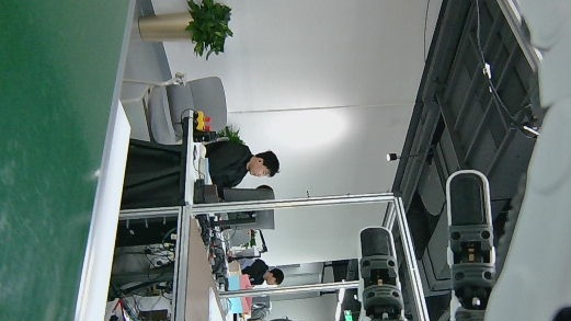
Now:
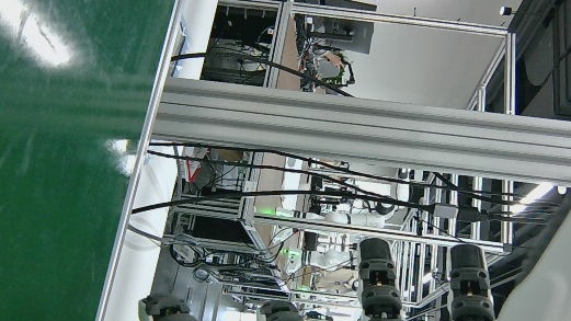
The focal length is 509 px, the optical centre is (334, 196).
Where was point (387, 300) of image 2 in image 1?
on the gripper
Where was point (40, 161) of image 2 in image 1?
out of view
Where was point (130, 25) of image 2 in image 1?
out of view
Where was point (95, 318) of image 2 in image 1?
out of view
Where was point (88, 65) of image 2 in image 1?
out of view
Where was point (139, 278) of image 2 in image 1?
out of view
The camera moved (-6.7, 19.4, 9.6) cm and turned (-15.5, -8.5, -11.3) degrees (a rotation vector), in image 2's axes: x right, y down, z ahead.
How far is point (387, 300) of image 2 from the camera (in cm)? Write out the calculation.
Match in image 1: it moves with the camera, so can't triangulate
Depth by eye ≈ 24.4 cm
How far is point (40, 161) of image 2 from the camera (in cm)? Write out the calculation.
Match in image 1: out of view, so can't triangulate
Depth by eye ≈ 23.4 cm
